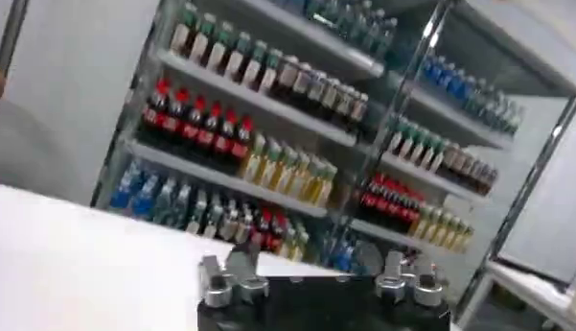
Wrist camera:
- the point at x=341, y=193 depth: 1.43 metres.
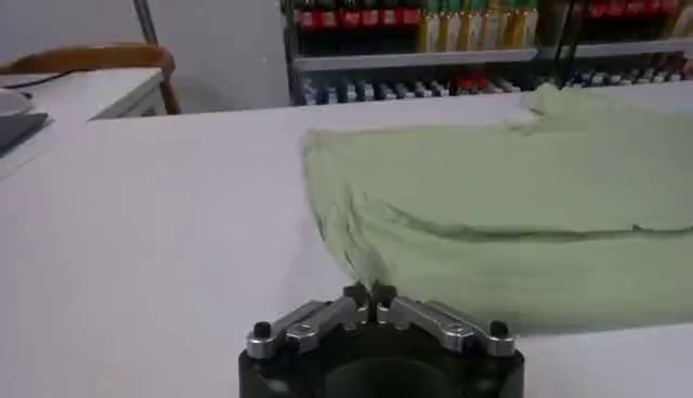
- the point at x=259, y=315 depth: 0.23 metres.
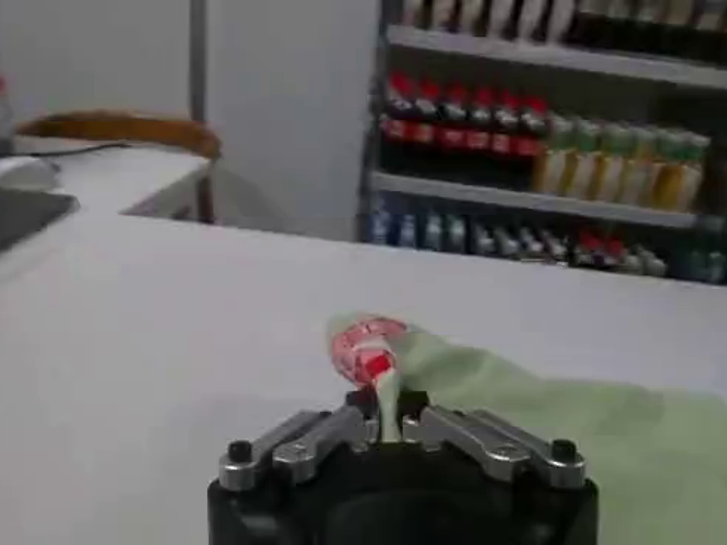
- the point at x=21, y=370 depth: 0.32 metres.
